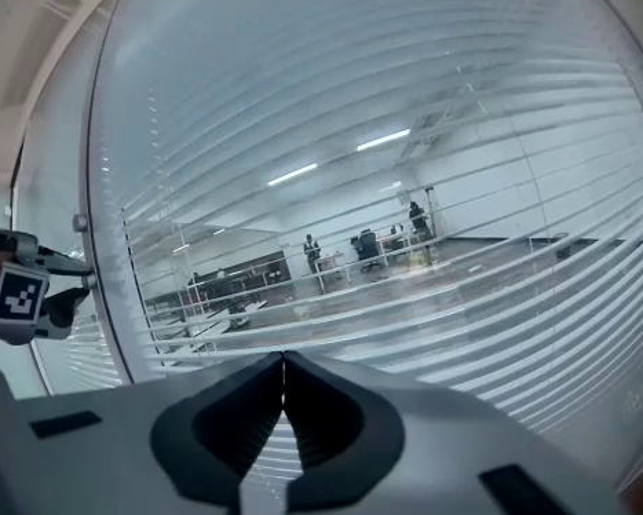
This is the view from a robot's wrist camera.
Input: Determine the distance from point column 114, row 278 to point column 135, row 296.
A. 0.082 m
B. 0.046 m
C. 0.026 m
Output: B
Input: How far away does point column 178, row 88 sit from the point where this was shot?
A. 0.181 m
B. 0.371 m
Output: A
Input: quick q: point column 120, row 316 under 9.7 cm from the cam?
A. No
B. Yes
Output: A
